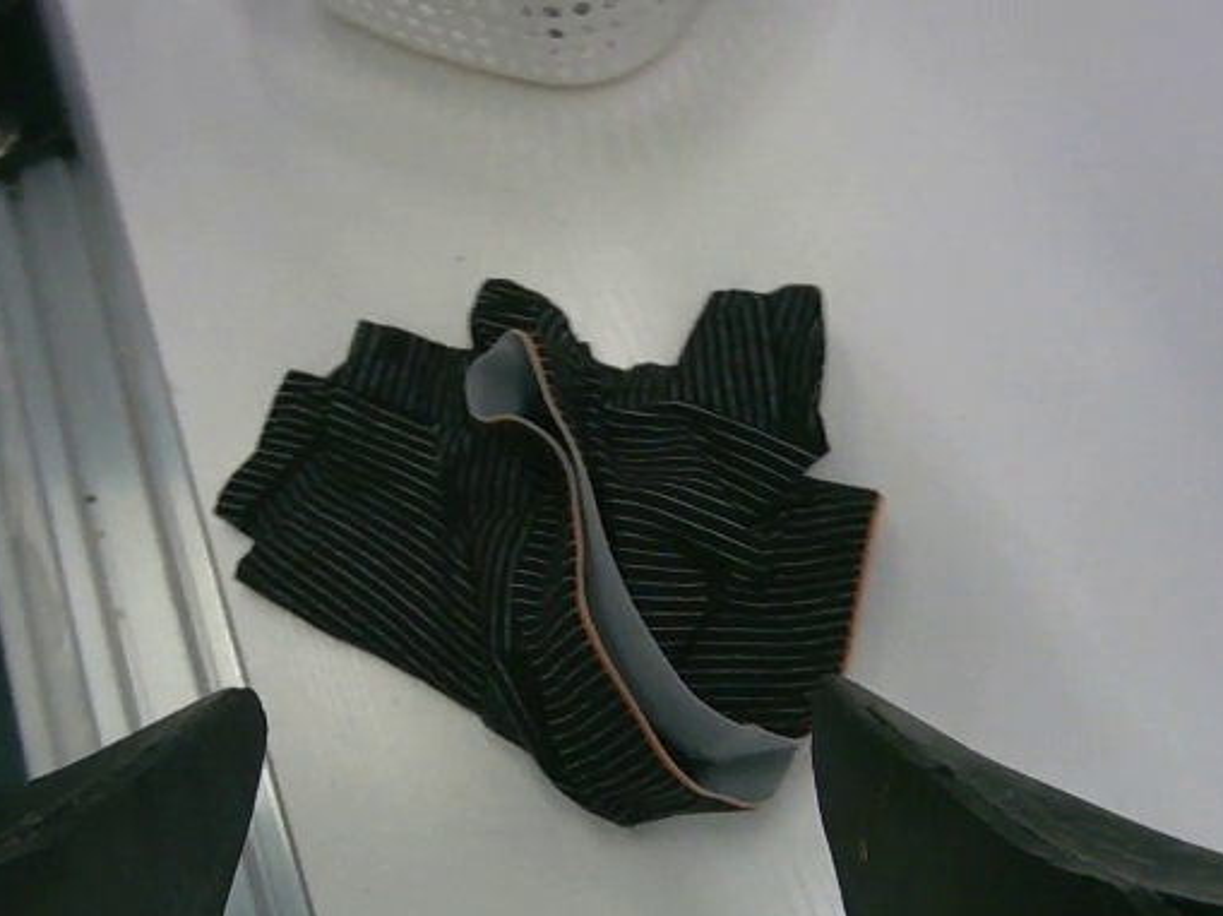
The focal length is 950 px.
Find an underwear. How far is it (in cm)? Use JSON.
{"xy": [587, 546], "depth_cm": 28.8}
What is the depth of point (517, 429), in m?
0.318
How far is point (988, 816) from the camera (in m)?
0.091
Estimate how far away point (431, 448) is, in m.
0.354
